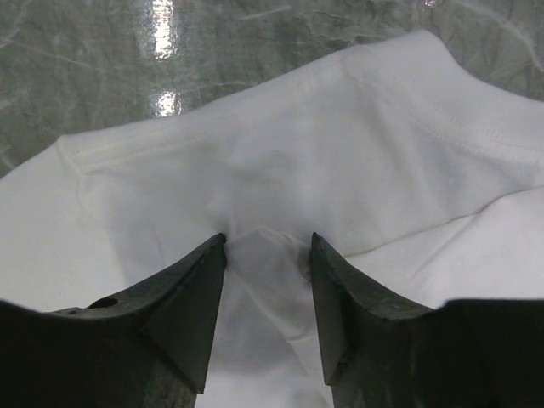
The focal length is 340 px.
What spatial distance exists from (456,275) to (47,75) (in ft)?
0.66

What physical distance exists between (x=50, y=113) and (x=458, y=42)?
172mm

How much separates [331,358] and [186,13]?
13.4cm

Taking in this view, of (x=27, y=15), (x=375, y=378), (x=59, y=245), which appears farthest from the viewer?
(x=59, y=245)

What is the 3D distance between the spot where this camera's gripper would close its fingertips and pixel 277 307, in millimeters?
31

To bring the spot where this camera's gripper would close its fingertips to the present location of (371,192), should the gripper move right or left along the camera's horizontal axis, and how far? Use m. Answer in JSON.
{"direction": "right", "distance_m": 0.046}

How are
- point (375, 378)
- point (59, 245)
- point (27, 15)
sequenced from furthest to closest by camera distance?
point (59, 245), point (27, 15), point (375, 378)

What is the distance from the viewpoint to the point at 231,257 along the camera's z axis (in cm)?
14.9

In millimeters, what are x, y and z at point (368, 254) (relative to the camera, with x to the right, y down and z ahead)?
(42, 24, 154)

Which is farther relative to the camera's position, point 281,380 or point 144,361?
point 281,380

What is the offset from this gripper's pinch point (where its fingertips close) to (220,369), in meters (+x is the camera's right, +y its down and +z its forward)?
(-0.023, 0.063, 0.013)

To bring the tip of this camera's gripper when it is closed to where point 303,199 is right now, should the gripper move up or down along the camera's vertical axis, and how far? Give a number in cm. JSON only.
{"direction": "up", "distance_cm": 2.0}

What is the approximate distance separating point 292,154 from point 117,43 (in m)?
0.08

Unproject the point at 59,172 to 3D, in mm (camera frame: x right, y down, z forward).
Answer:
(-94, -13, 142)

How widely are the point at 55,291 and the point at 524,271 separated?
22.4 centimetres

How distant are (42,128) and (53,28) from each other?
4.0 cm

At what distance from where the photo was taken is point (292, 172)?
0.14 meters

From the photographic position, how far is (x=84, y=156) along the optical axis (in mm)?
138

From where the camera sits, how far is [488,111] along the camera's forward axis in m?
0.14

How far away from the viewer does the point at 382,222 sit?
151mm

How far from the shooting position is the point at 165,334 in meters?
0.07

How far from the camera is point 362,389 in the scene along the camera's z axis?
0.215 ft

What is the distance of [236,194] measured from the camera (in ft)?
0.47

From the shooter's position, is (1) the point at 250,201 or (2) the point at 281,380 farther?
(2) the point at 281,380

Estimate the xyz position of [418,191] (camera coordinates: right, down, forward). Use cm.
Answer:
(6.3, -0.5, 14.8)

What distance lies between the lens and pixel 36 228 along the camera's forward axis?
0.15 metres

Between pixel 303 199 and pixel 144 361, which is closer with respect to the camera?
pixel 144 361
